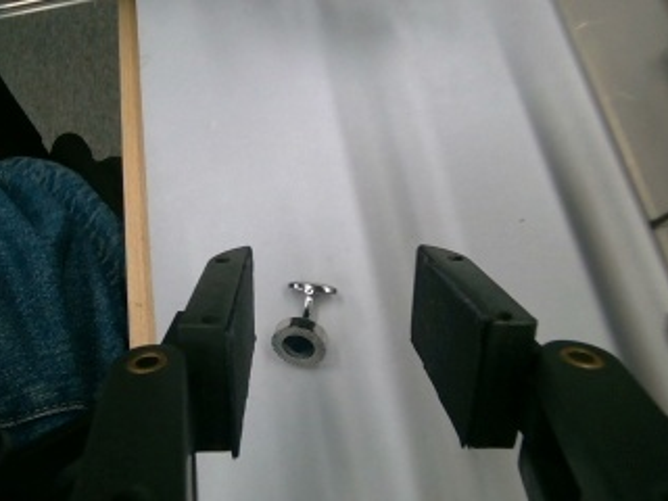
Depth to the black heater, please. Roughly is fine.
The camera can't see the black heater from here.
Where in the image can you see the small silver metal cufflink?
(303, 332)
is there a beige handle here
No.
